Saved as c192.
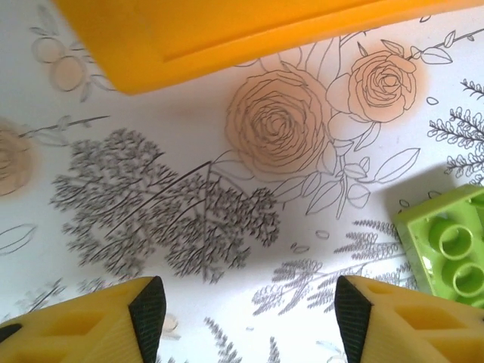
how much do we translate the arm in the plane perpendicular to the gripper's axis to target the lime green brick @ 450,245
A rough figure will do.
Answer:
right 8 cm and up 0 cm
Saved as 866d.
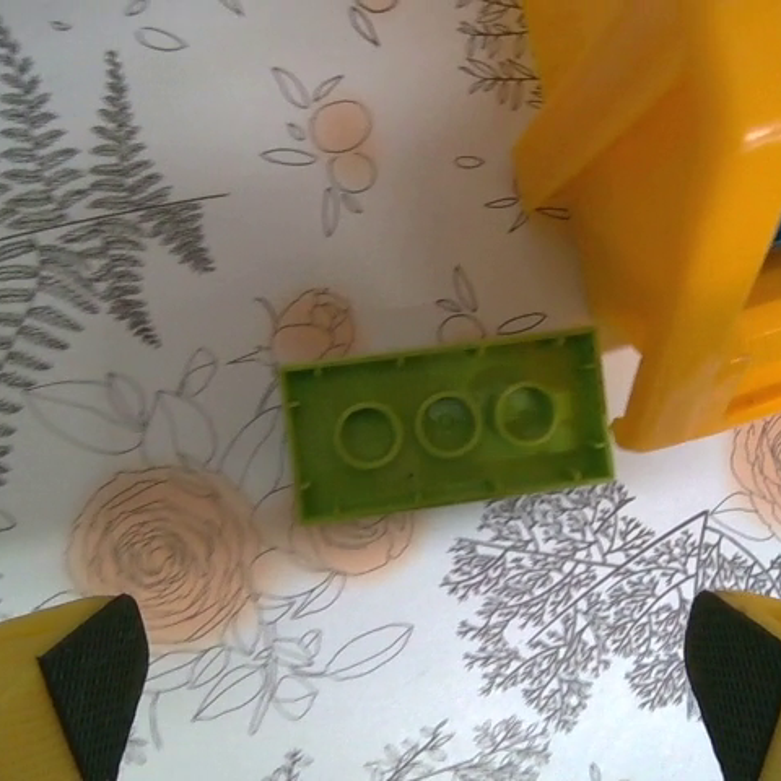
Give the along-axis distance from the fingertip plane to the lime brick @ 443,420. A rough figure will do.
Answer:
4 cm
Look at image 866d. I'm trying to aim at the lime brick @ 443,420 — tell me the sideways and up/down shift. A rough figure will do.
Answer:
right 1 cm and up 1 cm
